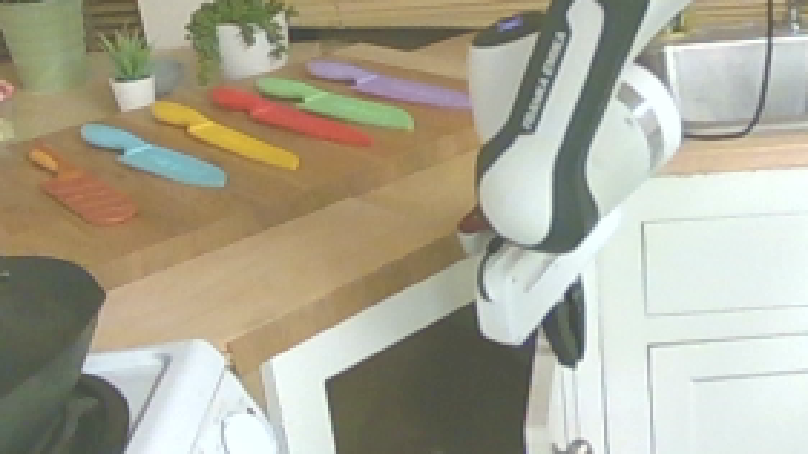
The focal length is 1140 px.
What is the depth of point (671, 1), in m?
0.72
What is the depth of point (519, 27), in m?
0.91
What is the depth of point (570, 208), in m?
0.80
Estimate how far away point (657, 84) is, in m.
0.88
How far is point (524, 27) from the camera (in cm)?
90.1
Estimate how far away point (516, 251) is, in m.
0.96
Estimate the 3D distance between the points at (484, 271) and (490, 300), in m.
0.03
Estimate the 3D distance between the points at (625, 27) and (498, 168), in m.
0.16
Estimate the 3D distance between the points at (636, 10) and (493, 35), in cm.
22.1
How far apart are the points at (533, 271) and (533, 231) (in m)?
0.16
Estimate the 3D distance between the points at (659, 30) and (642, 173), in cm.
15.9
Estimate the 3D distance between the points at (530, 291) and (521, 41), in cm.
22.1
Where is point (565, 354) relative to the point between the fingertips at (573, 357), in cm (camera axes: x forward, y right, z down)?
-1.0, -0.8, -0.4
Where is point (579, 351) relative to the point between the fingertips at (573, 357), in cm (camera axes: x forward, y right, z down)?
-1.6, 0.5, -0.8
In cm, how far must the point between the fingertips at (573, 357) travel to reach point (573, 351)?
2.3
